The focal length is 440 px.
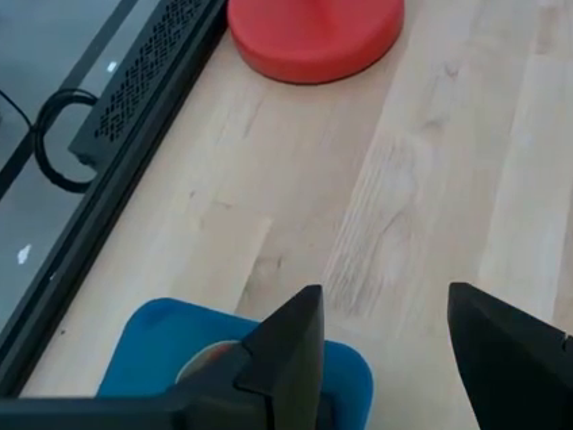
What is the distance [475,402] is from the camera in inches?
3.37

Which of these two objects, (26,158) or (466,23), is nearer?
(466,23)

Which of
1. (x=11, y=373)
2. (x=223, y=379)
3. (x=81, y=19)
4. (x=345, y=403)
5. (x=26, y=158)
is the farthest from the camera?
(x=81, y=19)

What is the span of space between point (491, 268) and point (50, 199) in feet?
4.84

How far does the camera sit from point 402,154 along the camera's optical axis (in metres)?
0.30

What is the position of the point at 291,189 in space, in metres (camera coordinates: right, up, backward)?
(0.004, 0.018, -0.313)

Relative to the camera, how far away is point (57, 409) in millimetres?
37

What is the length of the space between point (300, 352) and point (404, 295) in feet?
0.67

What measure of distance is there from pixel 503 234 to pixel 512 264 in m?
0.02

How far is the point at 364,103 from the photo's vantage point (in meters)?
0.33

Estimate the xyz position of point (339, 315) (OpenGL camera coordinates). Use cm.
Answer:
(3.4, -6.3, -26.9)

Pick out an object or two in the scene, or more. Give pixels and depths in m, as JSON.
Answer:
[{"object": "bin", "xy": [164, 359], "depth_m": 0.241}]

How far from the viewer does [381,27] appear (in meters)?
0.33

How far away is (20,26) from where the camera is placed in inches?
73.42

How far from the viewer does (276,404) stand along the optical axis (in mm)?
61

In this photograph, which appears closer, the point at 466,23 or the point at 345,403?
the point at 345,403

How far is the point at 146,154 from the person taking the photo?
0.35m

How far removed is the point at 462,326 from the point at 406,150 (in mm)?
230
